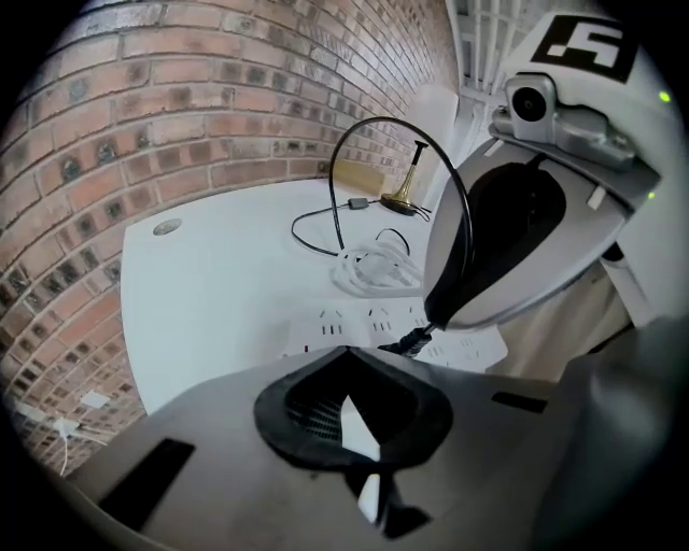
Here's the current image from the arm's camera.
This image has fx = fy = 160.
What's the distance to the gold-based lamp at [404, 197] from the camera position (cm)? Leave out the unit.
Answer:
47.3
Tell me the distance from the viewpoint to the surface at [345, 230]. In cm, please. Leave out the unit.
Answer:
30.3
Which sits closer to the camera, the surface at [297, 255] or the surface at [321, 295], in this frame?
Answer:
surface at [321, 295]
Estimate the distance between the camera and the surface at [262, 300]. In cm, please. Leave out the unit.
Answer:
15.6
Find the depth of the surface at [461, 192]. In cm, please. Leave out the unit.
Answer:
7.2
